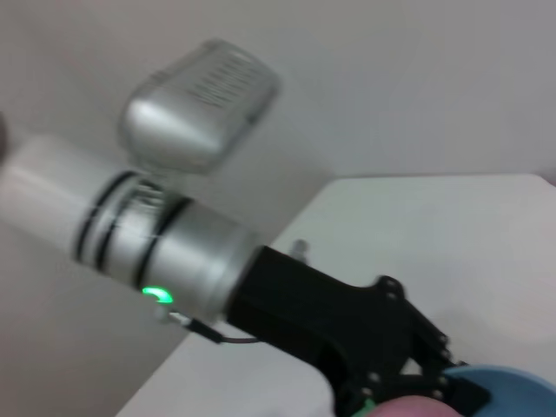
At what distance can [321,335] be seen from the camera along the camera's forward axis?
0.271m

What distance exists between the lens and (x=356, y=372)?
26.3 cm

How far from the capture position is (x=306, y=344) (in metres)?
0.277
